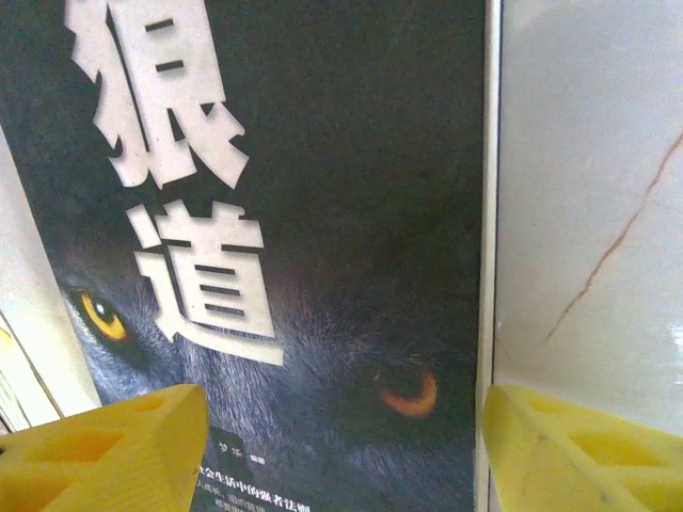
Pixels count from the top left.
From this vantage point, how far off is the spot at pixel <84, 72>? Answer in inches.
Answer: 4.1 in.
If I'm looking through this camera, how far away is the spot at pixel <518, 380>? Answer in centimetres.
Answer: 10.0 cm.
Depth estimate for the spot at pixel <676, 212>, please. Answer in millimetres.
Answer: 75 mm.
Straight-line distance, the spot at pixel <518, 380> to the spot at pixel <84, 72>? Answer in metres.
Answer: 0.130 m.
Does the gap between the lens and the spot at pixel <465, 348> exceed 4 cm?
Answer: Yes.
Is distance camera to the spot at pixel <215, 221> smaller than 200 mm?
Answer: Yes.
